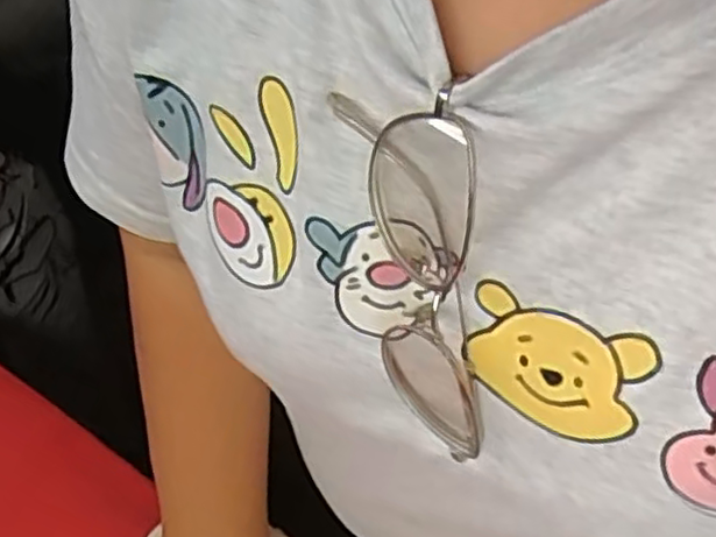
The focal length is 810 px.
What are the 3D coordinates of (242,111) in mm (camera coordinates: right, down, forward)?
(-39, -53, 271)

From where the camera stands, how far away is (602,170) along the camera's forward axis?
0.215 metres

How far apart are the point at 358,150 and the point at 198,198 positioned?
8.9 centimetres

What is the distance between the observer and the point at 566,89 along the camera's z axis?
20.6cm

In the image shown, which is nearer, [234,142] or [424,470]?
[234,142]

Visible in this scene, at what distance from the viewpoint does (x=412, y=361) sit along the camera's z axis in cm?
28.2

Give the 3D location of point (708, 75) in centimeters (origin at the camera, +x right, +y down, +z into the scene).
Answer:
(8.1, -4.5, 19.0)

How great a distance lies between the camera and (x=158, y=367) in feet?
1.550

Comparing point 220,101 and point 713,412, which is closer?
point 713,412

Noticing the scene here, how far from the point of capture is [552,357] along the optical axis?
9.93 inches

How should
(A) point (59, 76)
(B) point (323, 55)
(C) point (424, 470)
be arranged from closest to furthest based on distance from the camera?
(B) point (323, 55) → (C) point (424, 470) → (A) point (59, 76)

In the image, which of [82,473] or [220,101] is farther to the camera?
[82,473]

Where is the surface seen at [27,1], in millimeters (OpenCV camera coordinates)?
(-524, -423, 1255)

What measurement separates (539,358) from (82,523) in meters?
0.485

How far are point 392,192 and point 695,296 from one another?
93mm

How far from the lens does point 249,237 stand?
0.962ft

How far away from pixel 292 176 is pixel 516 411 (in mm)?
109

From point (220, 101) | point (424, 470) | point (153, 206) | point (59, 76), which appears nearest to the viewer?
point (220, 101)

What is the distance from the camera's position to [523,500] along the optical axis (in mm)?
291

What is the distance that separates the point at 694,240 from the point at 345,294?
0.116 m

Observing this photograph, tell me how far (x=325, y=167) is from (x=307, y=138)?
0.011 metres

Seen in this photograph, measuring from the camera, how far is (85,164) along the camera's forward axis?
0.424m

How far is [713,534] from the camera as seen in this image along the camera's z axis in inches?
9.74
